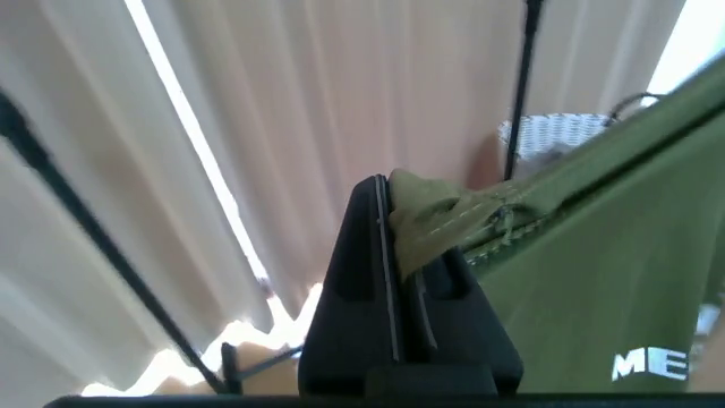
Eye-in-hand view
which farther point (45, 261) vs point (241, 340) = point (241, 340)
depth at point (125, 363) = 91.1 centimetres
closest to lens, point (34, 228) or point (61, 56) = point (61, 56)
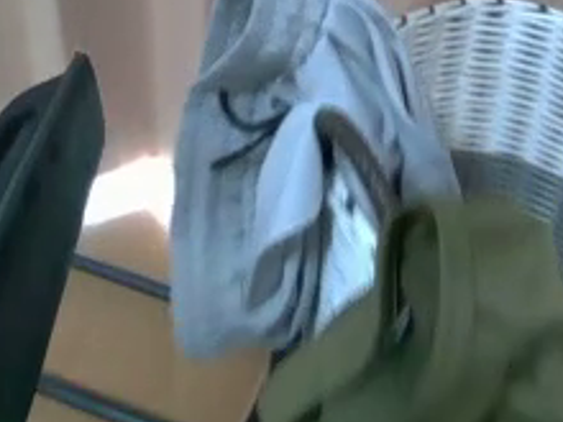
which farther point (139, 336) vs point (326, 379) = point (139, 336)
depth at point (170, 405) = 81.5 centimetres
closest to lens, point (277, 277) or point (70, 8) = point (277, 277)
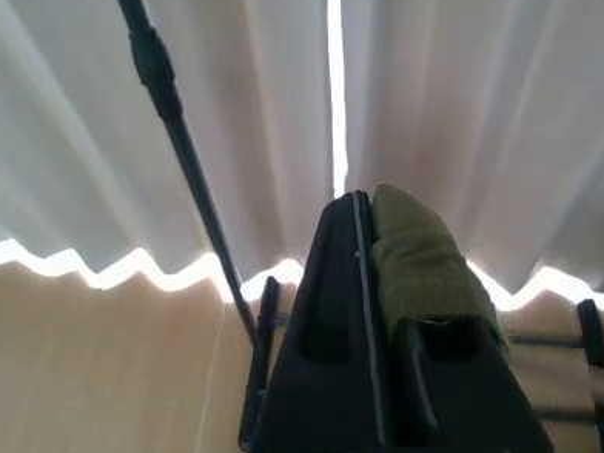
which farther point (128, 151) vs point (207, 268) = point (207, 268)
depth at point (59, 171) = 94.1 centimetres
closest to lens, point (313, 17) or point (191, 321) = point (313, 17)
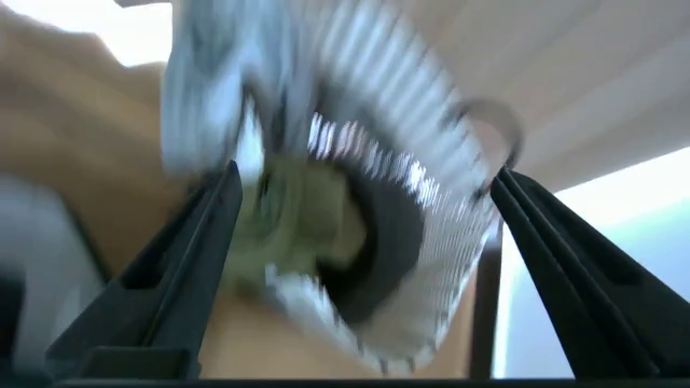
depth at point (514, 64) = 61.5 centimetres
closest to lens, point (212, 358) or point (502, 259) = point (212, 358)
